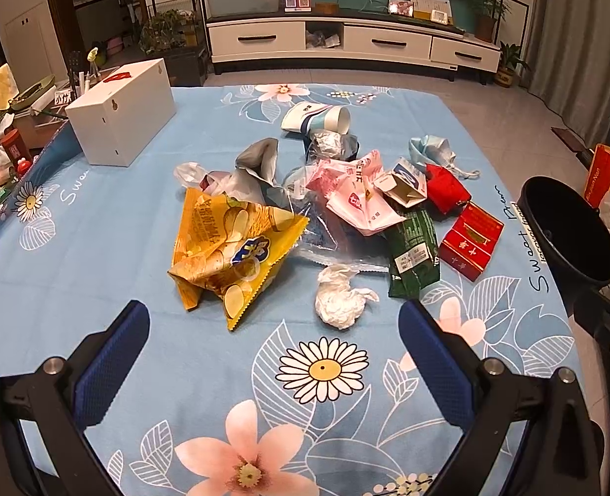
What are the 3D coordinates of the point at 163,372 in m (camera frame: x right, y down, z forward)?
(-0.119, 0.112, 0.227)

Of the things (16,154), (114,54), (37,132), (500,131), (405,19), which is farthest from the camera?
(114,54)

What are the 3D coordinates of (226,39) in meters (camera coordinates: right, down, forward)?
(-0.455, -1.265, 1.485)

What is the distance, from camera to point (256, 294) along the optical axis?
0.257 m

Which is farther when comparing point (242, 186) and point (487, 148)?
point (487, 148)

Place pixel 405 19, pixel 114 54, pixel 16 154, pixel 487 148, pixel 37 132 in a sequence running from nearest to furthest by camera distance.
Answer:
pixel 16 154 → pixel 37 132 → pixel 487 148 → pixel 405 19 → pixel 114 54

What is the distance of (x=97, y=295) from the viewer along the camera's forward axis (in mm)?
267

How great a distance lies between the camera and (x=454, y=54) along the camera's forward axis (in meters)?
1.571

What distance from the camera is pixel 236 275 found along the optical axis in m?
0.252

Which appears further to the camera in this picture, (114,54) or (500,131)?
(114,54)

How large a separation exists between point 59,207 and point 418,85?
1946 millimetres

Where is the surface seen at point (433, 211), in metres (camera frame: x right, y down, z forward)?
(0.160, -0.041, 0.349)

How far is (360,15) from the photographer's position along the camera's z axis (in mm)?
1459

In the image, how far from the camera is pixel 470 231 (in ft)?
1.000

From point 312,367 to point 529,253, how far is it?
0.300m

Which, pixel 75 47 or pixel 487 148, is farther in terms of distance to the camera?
pixel 75 47

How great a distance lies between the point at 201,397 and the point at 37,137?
2.090ft

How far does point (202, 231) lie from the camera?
0.270 metres

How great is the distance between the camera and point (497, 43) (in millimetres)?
1638

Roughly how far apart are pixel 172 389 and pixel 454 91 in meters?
2.099

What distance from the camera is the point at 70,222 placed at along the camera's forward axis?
328mm

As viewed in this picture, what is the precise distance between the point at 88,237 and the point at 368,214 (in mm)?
335
